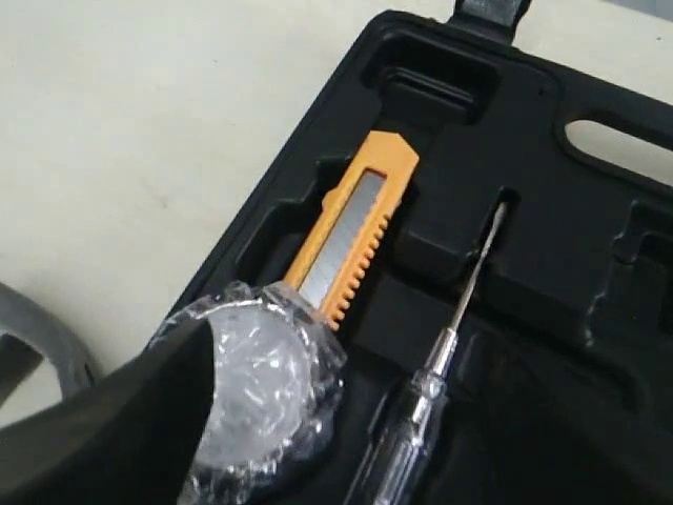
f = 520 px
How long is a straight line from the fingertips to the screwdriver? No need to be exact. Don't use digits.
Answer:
two inches
